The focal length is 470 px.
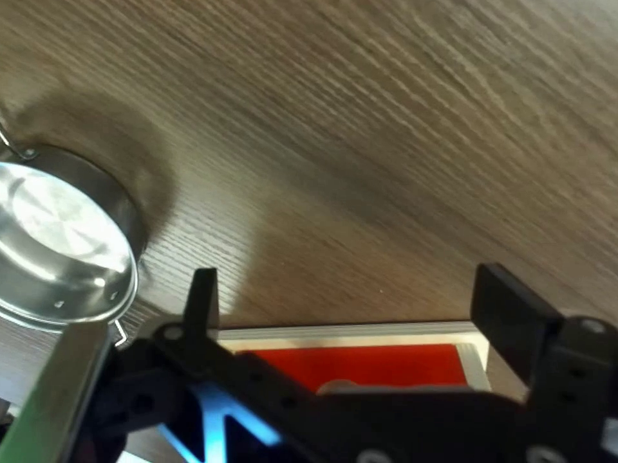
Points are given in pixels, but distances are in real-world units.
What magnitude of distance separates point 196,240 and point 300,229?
0.05 m

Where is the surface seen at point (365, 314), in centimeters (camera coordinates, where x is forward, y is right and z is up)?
(25.5, 3.0, -4.4)

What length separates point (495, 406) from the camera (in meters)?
0.09

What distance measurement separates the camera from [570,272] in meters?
0.23

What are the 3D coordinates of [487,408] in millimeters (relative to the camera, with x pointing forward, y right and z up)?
(94, 34, -34)

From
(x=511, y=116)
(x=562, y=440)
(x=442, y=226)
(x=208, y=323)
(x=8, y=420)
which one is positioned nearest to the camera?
(x=562, y=440)

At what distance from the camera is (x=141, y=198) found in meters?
0.22

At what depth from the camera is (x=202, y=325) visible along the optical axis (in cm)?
11.8

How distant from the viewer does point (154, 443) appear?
348mm

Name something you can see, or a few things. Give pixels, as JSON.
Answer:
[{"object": "knob", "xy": [337, 386]}]

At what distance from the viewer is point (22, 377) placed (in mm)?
311

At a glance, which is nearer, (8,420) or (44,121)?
(44,121)

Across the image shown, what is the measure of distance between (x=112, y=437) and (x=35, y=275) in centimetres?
17.7

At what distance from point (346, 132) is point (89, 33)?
0.353 feet

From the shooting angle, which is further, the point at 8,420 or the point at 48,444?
the point at 8,420

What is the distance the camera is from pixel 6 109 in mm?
196

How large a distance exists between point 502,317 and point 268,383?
0.292ft

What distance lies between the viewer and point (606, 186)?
203 millimetres
